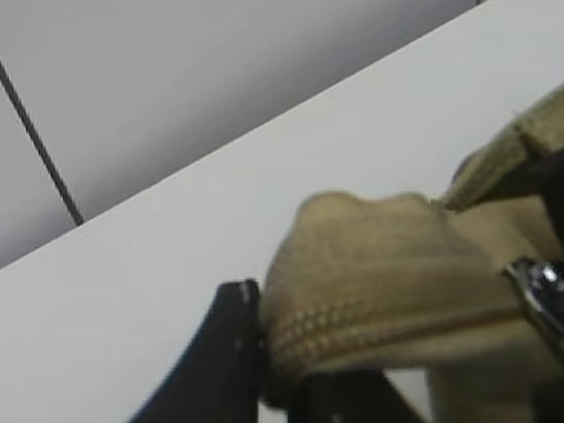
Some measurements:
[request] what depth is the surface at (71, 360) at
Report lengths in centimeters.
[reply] 39.9 cm.
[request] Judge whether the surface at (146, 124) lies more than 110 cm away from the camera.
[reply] no
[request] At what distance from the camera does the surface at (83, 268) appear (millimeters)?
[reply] That's 447 mm.
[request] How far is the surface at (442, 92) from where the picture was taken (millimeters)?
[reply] About 496 mm from the camera.
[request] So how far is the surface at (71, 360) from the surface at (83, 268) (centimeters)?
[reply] Close to 6.5 cm.
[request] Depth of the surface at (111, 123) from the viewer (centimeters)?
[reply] The camera is 49.3 cm from the surface at (111, 123).
